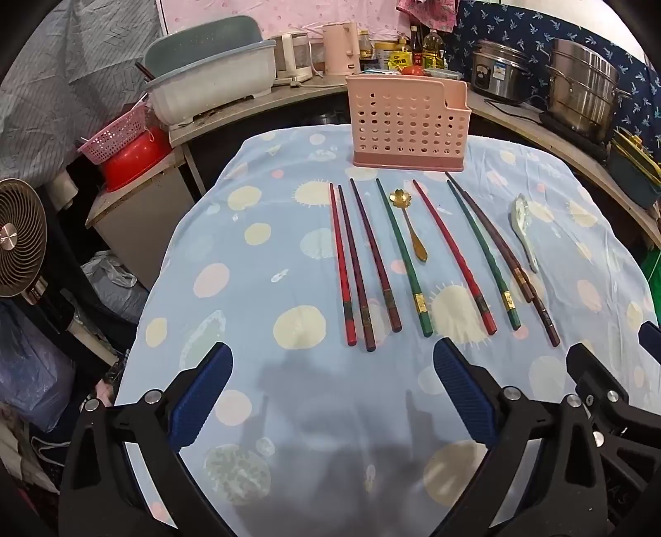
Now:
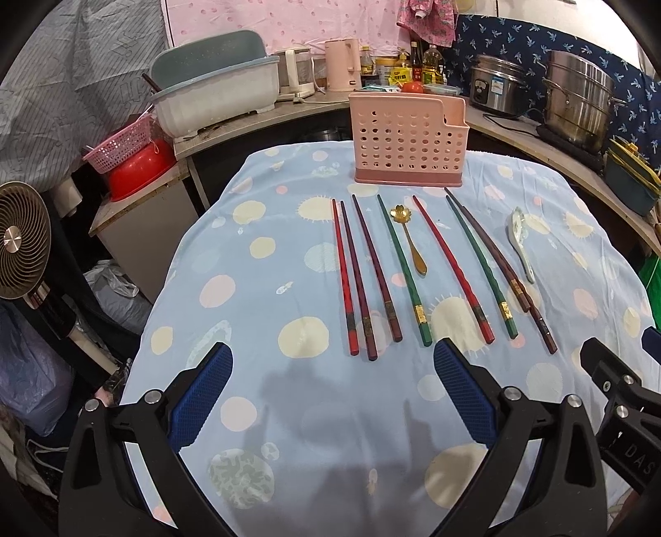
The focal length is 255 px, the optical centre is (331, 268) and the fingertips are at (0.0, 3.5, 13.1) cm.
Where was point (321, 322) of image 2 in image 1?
[318, 312]
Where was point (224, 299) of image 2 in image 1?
[219, 288]
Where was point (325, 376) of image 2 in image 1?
[322, 366]
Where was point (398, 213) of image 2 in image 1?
[398, 197]
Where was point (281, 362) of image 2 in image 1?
[277, 353]
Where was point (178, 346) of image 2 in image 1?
[172, 338]
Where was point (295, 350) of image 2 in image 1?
[291, 341]
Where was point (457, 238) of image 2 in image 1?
[459, 224]
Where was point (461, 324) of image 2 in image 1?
[462, 314]
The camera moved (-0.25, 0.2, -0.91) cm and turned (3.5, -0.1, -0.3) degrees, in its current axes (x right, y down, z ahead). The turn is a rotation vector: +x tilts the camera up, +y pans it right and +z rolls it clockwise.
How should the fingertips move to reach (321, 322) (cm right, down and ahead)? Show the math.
In image 1: (318, 312)
Lens distortion: small
Without the rotation = (318, 312) rotated by (-3.5, 0.1, 0.3) degrees = (318, 328)
Shift in y = 328 − 322 = 6 px, too small to triangulate
Depth ≈ 22.9 cm
Right of the camera ≈ -0.9 cm
Down from the camera ≈ 5.0 cm
Offset = (right, down, depth) − fingertips = (-0.9, 5.0, 22.9) − (0.0, 3.5, 13.1) = (-0.9, 1.5, 9.8) cm
If I closed now, would that point be between the fingertips? no
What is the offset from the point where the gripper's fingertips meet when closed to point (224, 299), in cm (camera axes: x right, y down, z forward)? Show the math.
In image 1: (219, 288)
Lens distortion: small
Without the rotation = (219, 288) rotated by (-3.5, 0.1, 0.3) degrees = (219, 303)
Shift in x = 219 − 224 = -5 px, too small to triangulate
Depth ≈ 25.5 cm
Right of the camera ≈ -11.4 cm
Down from the camera ≈ 3.3 cm
Offset = (right, down, depth) − fingertips = (-11.4, 3.3, 25.5) − (0.0, 3.5, 13.1) = (-11.4, -0.2, 12.4) cm
If I closed now, would that point be between the fingertips? no
